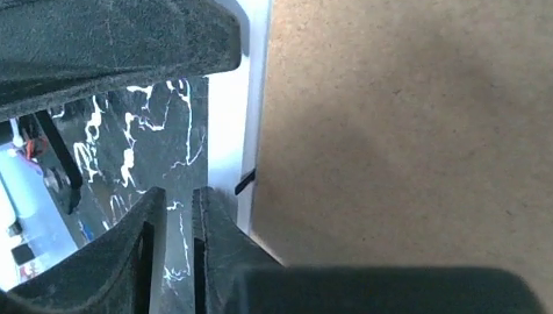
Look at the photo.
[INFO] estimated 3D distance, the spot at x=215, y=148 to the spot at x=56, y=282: 7.0 cm
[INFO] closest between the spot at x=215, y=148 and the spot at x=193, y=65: the spot at x=193, y=65
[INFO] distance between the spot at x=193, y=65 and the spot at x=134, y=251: 4.0 cm
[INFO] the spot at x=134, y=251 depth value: 9.5 cm
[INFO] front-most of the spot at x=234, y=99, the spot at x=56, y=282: the spot at x=56, y=282
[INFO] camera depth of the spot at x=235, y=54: 10.5 cm
